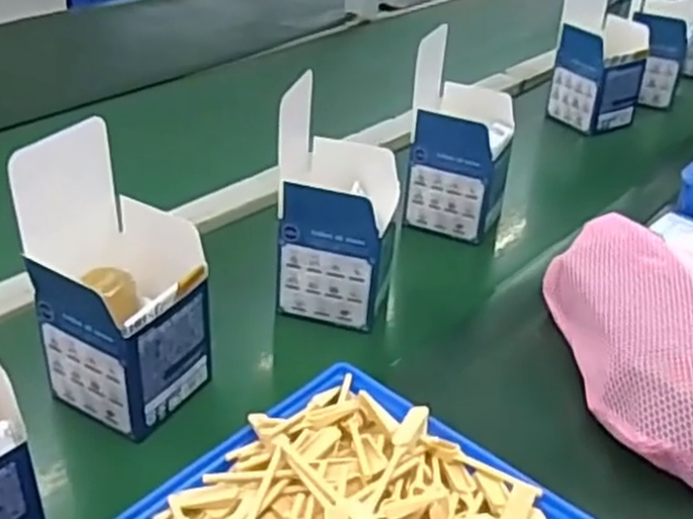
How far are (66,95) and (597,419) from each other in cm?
87.8

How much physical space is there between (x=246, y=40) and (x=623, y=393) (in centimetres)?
89.6

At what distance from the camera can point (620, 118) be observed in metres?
1.026

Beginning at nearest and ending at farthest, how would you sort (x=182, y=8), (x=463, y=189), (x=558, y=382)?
(x=558, y=382) → (x=463, y=189) → (x=182, y=8)

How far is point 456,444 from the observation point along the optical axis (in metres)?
0.480

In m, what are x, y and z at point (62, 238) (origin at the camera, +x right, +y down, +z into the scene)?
(-0.185, -0.014, 0.510)

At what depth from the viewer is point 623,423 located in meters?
0.526

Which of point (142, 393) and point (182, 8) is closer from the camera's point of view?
point (142, 393)

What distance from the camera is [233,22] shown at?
4.094ft

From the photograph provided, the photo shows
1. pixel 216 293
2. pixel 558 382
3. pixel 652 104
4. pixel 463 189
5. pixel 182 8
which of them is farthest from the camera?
pixel 182 8

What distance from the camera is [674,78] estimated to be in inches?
41.99

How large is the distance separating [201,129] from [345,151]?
633mm

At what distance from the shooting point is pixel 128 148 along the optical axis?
46.43 inches

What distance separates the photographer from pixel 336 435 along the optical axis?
0.481m

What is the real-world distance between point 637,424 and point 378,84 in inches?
36.67

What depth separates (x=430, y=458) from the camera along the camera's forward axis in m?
0.475

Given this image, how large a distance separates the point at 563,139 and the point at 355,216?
1.786 feet

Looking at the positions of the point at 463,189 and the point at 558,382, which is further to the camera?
the point at 463,189

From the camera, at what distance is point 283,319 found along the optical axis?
65.1cm

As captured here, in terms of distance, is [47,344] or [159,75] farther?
[159,75]

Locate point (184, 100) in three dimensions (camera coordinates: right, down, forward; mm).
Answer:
(-250, -245, 1208)

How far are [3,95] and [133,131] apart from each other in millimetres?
188

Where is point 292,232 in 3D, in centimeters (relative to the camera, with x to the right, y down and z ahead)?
(-4.2, -2.1, 60.8)
